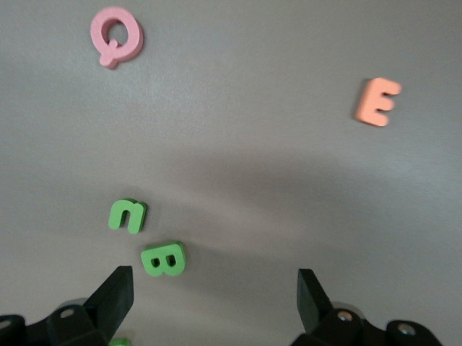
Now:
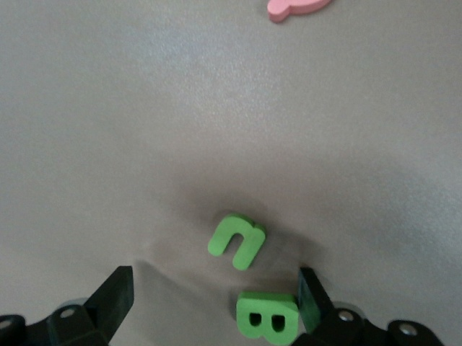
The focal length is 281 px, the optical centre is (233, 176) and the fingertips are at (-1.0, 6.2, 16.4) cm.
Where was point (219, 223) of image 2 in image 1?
[111, 206]
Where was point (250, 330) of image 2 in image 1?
[154, 270]
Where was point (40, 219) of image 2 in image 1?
out of view
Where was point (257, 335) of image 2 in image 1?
[160, 272]
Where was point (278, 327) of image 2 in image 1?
[172, 263]
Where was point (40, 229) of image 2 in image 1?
out of view
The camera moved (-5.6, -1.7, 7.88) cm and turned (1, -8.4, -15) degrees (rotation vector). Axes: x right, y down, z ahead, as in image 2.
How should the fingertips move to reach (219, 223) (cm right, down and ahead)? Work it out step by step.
Same point in image 1: (111, 206)
Lens distortion: small
Without the rotation = (111, 206) rotated by (-1, 8.4, 15) degrees = (153, 183)
Disparity in x = 153 - 219 = -66 px
Pixels from centre = 153 - 233 = -80 px
Depth = (focal length * move right - pixels from centre * move ahead) / disparity = (281 * (-5.6) - (-80) * 7.88) / (-66) = (-1573.6 - (-630.4)) / (-66) = -943.2 / (-66) = 14.3 cm
Right of the camera = (x - centre x) * depth / focal length = (219 - 233) * 14.3 / 281 = -0.7 cm
Down from the camera = (y - centre y) * depth / focal length = (223 - 176) * 14.3 / 281 = 2.4 cm
Offset = (right, down, depth) - fingertips = (-0.7, 2.4, 14.3) - (-1.0, 6.2, 16.4) = (0.3, -3.8, -2.1) cm
Would closing now pinch that exact spot? no
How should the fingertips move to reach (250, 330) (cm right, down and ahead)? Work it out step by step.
Same point in image 1: (154, 270)
Lens distortion: small
Without the rotation = (154, 270) rotated by (-1, 8.4, 15) degrees = (175, 254)
Disparity in y = 254 - 330 = -76 px
Pixels from centre = 254 - 176 = 78 px
Depth = (focal length * move down - pixels from centre * move ahead) / disparity = (281 * (-1.7) - 78 * 7.88) / (-76) = (-477.7 - 614.64) / (-76) = -1092.34 / (-76) = 14.4 cm
Right of the camera: about 0.9 cm
Down from the camera: about 8.1 cm
Offset = (right, down, depth) - fingertips = (0.9, 8.1, 14.4) - (-1.0, 6.2, 16.4) = (1.9, 1.9, -2.0) cm
Would closing now pinch that exact spot? maybe
